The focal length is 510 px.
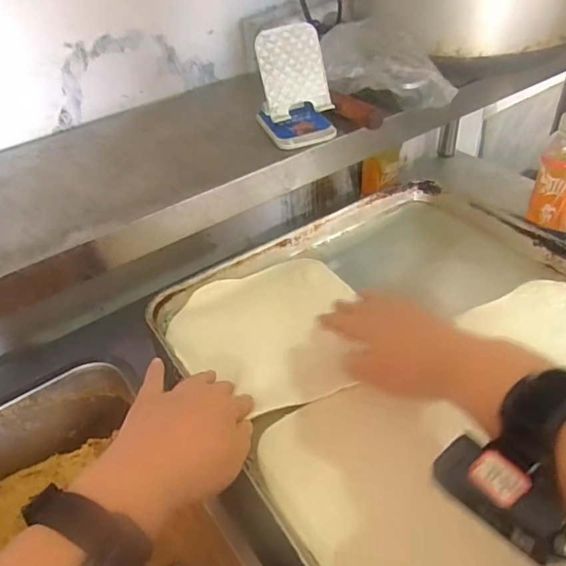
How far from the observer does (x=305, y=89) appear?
56.5cm

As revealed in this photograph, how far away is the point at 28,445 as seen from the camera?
558 millimetres

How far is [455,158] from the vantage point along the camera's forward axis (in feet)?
3.722

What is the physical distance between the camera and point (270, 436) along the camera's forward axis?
0.411m

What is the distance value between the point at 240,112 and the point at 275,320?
0.304 metres

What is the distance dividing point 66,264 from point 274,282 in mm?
206

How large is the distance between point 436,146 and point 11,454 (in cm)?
100.3

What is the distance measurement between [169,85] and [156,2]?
0.348 feet

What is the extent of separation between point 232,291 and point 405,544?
0.955 ft

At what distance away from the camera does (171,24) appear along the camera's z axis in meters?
0.705

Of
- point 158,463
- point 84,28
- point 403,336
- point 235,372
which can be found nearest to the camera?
point 158,463

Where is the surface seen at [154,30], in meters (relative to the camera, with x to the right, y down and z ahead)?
(-0.177, -0.347, 0.694)

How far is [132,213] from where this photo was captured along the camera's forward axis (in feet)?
1.620

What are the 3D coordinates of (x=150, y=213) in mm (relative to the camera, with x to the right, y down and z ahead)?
(-129, -68, 493)

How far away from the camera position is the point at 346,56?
620mm

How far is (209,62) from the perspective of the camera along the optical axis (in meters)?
0.753

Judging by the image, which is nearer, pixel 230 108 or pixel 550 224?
pixel 230 108

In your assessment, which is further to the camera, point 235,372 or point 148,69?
point 148,69

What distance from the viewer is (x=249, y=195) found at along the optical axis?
543 mm

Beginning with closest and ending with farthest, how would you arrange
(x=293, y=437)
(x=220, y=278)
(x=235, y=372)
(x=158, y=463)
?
(x=158, y=463) → (x=293, y=437) → (x=235, y=372) → (x=220, y=278)

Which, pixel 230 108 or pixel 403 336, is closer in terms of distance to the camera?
pixel 403 336

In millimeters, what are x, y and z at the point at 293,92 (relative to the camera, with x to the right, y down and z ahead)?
(11, -211, 561)

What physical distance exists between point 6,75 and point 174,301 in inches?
14.26
